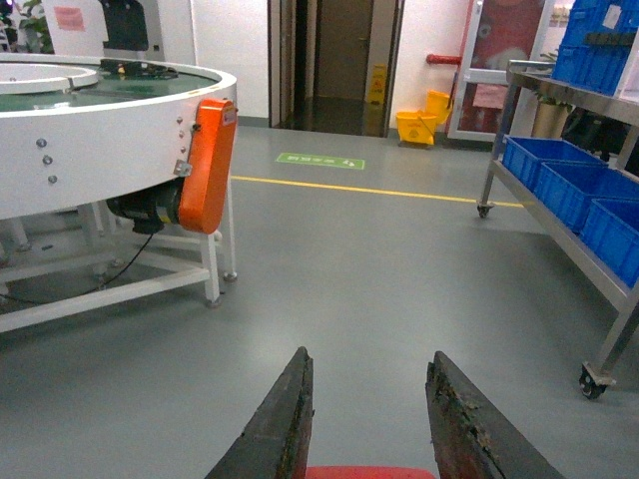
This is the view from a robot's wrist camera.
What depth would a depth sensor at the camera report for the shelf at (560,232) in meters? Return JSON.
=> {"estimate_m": 1.62}
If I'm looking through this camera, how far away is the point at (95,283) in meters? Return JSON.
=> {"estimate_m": 1.71}
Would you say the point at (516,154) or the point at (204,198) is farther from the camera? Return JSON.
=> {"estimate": "point at (516,154)"}
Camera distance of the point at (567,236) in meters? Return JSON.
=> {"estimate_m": 1.58}
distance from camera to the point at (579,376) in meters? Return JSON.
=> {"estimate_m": 1.43}
